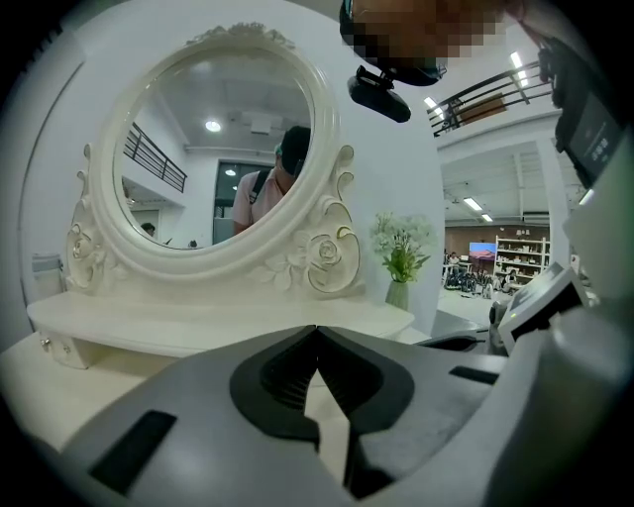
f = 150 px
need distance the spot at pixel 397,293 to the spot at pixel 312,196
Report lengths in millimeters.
275 mm.
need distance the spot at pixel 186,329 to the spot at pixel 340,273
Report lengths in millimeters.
275 mm.
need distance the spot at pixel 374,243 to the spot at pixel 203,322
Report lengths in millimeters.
309 mm.
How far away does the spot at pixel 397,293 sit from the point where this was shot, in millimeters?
308 mm.
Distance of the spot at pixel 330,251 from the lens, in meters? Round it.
0.27 m.
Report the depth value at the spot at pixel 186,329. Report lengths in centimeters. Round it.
15 cm.
